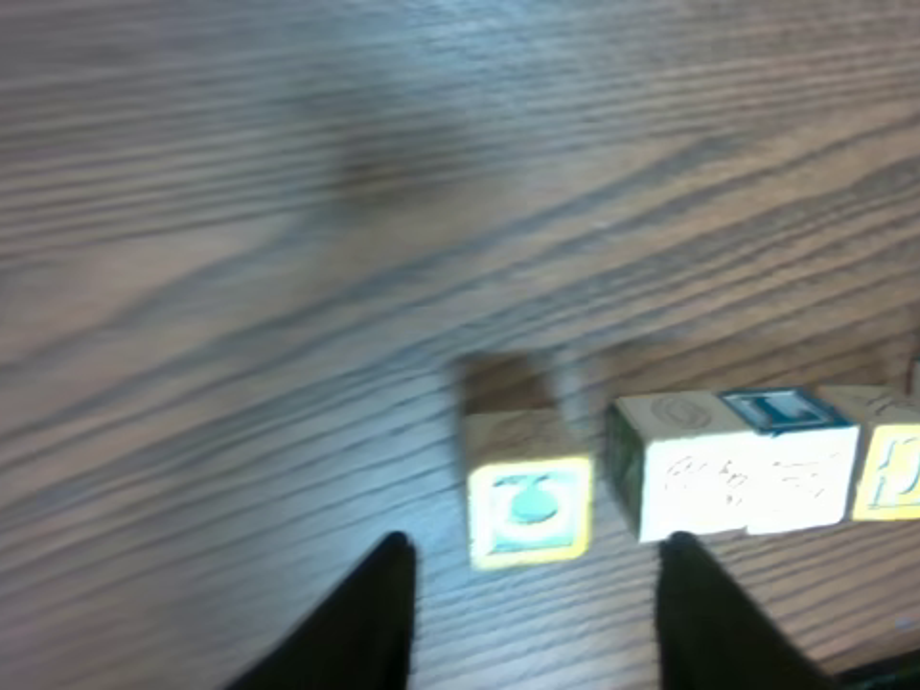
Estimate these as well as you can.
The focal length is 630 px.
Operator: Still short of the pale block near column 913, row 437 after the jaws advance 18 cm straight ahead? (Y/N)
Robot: N
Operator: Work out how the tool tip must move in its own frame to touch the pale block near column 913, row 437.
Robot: 10.7 cm right, 2.6 cm down, 7.2 cm forward
